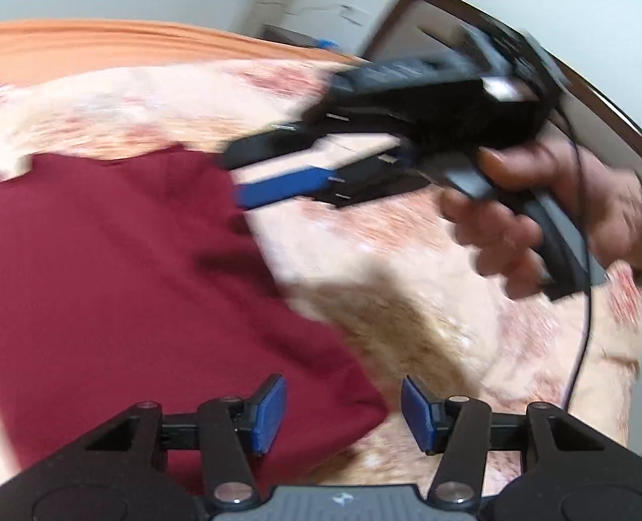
Q: What's the range from the camera to the point at (392,28)? A rough figure will do.
A: 163 cm
Q: What's the range from the camera to the point at (467,437)? A rough figure will do.
A: 8 cm
Q: What's the range from the camera to the point at (155,492)? A rough figure will do.
A: 5 cm
Q: What's the range from the camera to the point at (234,378)? A rough figure will do.
A: 20 cm
Q: What's the range from the camera to the point at (365,477)? A rough figure will do.
A: 19 cm
Q: What's the range from the camera to the point at (503,519)? A rough figure will do.
A: 4 cm
Q: Tell me how far it is between the point at (503,519) and the point at (365,477). A rough figure will do.
A: 17 cm
Q: Give me the range from the camera to the point at (388,217). A rough figure will do.
A: 42 cm
